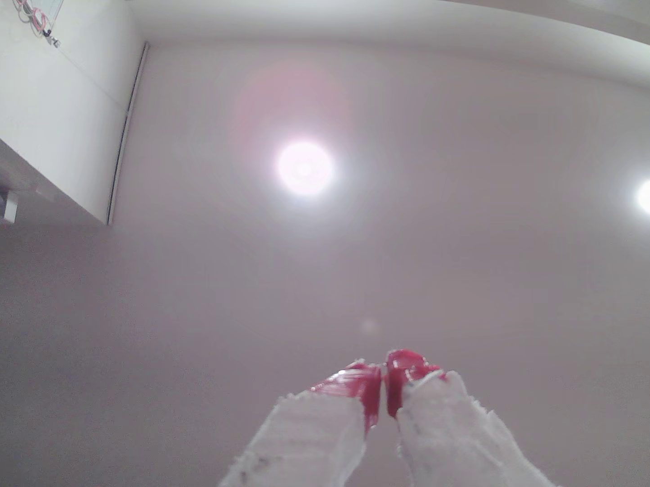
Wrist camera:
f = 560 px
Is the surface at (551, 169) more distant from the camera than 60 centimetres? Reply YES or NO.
YES.
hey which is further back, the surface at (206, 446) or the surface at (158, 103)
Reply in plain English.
When the surface at (206, 446) and the surface at (158, 103) are compared by camera distance, the farther is the surface at (158, 103).
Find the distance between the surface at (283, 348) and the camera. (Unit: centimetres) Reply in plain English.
Measured from the camera, the surface at (283, 348) is 100.6 centimetres away.
